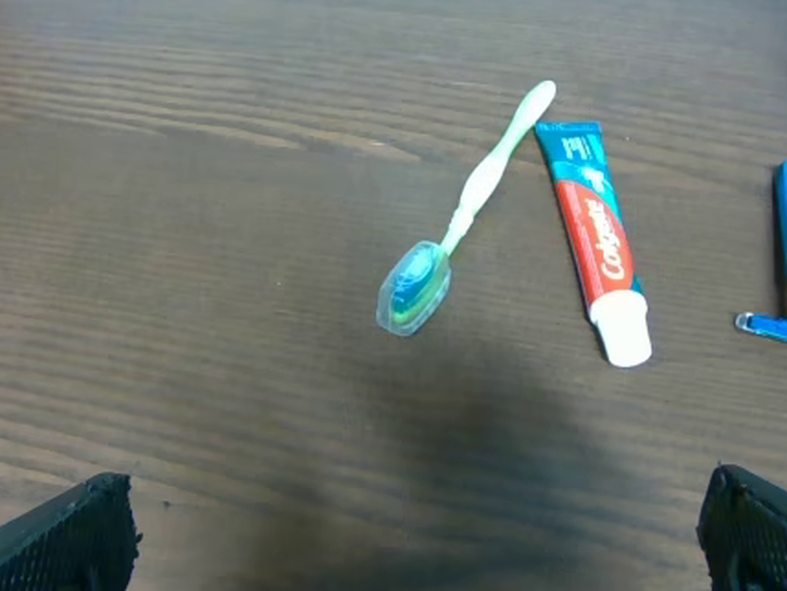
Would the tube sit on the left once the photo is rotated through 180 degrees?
Yes
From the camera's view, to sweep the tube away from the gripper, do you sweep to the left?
No
